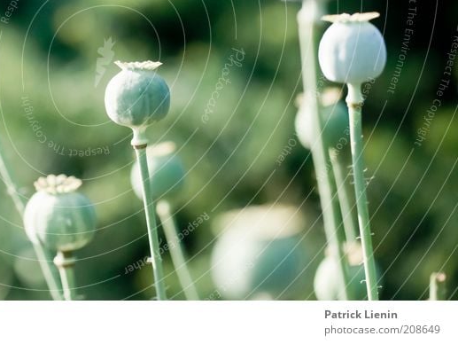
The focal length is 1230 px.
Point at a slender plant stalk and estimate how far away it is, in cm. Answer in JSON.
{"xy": [316, 142], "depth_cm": 46.8}
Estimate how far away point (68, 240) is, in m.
0.467
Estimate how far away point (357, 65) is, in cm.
44.6
